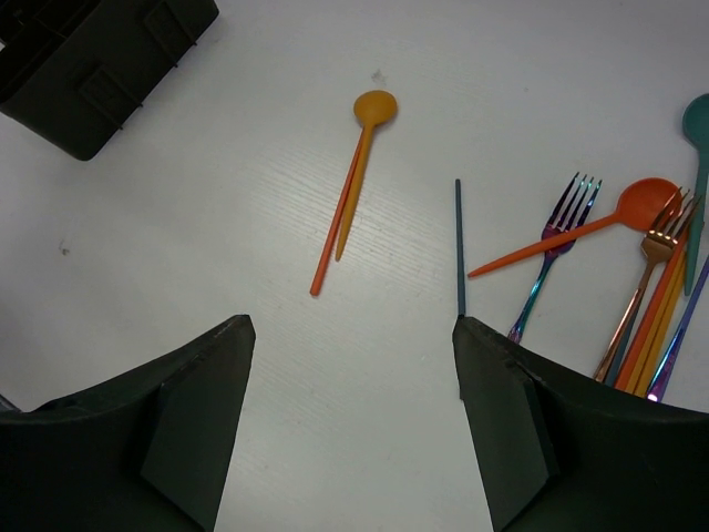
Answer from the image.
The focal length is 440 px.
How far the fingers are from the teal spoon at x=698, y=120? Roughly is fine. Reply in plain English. It measures 384 mm.
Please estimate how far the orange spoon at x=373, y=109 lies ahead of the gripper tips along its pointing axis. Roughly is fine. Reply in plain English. 300 mm ahead.
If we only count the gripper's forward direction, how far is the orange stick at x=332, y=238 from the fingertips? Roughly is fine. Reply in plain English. Approximately 188 mm.
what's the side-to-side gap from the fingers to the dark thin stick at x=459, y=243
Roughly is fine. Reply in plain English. It comes to 90 mm right.
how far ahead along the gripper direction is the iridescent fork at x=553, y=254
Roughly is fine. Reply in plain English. That'd be 157 mm.
